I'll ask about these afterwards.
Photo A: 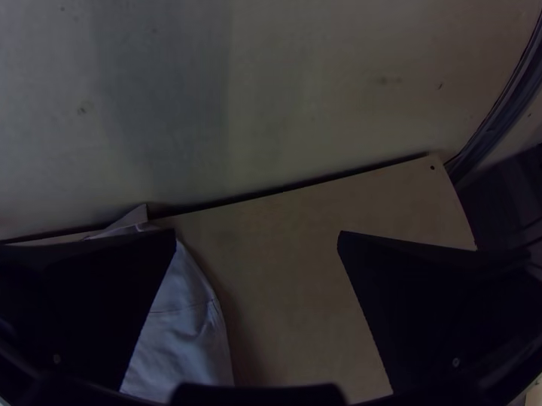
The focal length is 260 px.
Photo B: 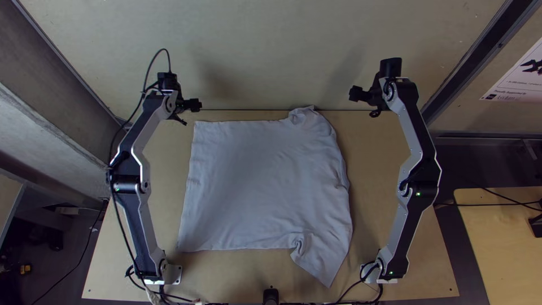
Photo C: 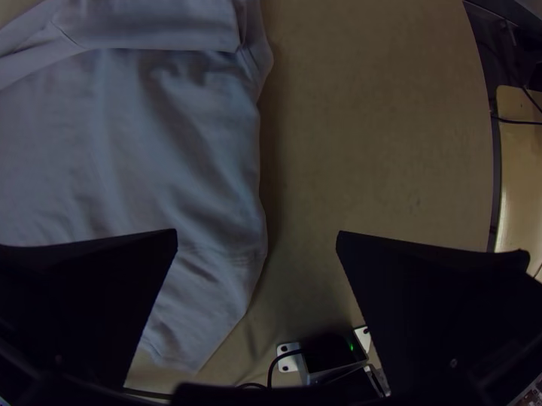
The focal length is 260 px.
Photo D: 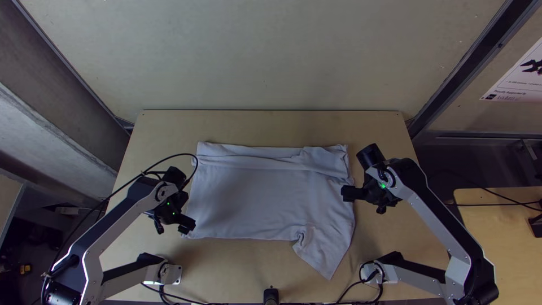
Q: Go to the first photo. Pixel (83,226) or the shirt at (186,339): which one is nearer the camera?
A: The shirt at (186,339).
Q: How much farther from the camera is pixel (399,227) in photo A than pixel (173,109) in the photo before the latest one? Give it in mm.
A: 86 millimetres.
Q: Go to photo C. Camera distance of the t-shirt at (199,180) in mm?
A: Around 215 millimetres.
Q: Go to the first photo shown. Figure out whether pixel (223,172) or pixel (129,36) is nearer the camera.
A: Pixel (129,36).
